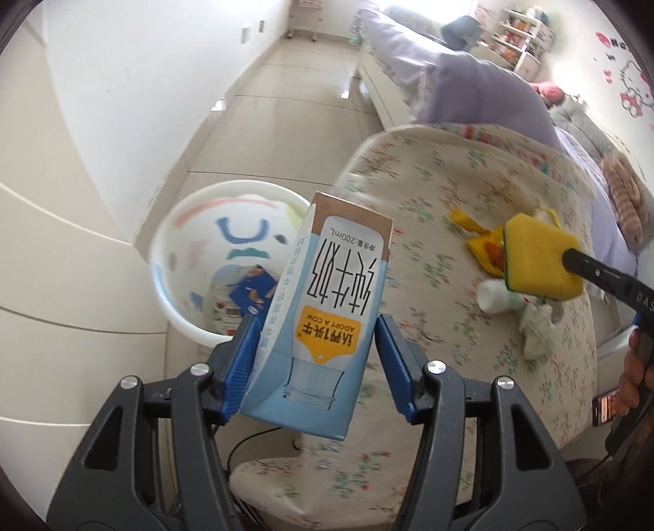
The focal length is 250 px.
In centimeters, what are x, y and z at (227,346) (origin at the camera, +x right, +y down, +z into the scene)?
(-3.4, 3.4, 8.8)

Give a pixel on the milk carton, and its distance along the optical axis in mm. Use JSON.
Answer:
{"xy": [327, 319], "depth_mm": 108}

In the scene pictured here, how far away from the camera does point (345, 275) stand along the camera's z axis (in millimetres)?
119

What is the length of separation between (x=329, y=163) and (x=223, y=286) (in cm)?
59.6

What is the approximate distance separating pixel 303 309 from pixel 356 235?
0.05 meters

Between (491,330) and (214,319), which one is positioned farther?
(214,319)

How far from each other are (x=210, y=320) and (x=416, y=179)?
37.1cm

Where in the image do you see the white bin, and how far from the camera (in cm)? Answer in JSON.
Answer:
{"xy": [179, 228], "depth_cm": 25.2}

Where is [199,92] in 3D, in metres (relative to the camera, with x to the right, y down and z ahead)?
(-0.377, -0.528, 0.617)

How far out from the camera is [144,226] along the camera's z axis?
484 millimetres

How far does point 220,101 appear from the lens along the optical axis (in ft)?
2.69

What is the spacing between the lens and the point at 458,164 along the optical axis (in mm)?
301

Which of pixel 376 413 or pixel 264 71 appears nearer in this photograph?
pixel 376 413

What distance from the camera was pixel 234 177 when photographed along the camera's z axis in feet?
2.31

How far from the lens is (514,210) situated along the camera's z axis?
303 mm

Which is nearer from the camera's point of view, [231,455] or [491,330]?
[491,330]

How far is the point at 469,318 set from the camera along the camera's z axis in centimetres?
23.0

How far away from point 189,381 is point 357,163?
30.7cm

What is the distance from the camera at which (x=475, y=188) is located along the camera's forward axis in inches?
12.25
